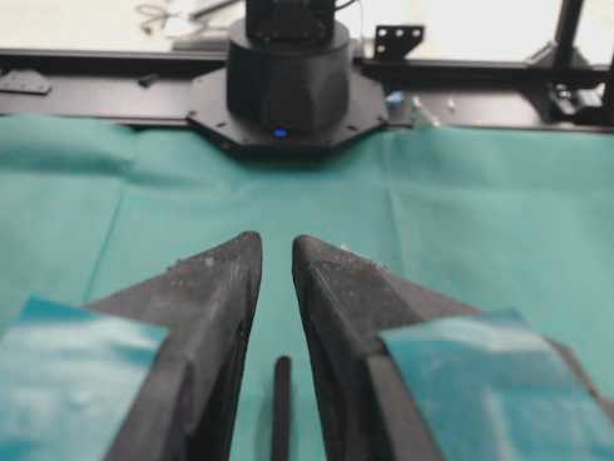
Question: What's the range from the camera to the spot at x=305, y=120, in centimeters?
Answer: 75.1 centimeters or so.

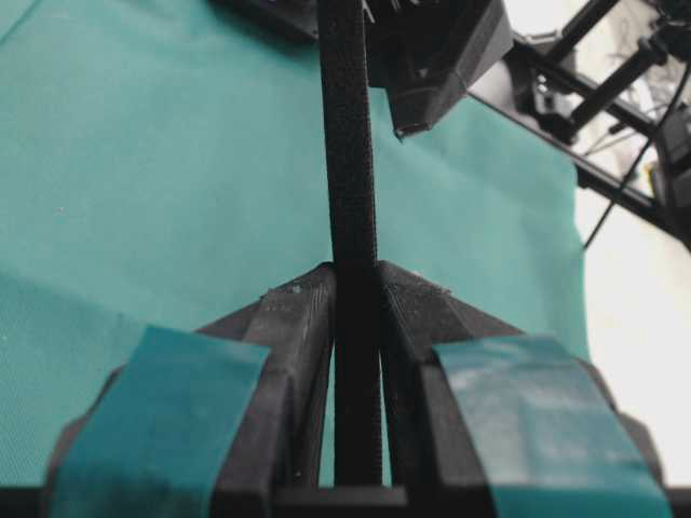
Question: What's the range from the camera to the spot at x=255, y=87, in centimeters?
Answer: 55.3 centimeters or so.

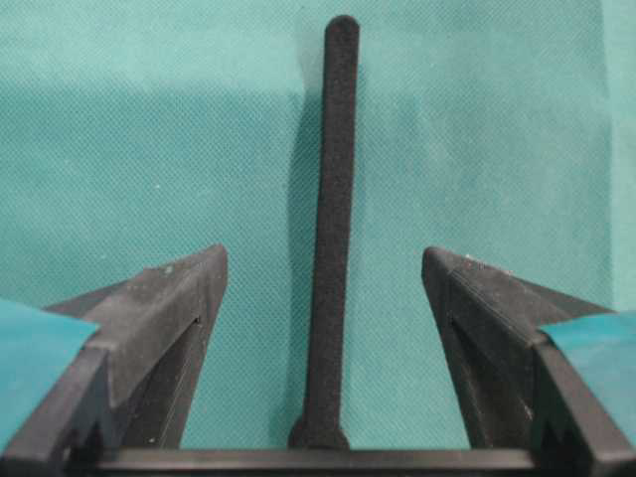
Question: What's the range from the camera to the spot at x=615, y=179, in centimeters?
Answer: 22.2 centimeters or so.

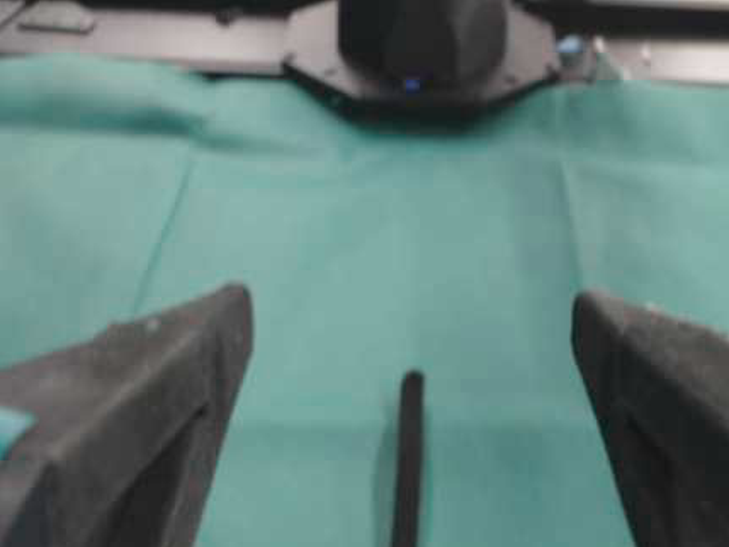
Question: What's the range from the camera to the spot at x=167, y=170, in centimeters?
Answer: 69.8 centimeters or so.

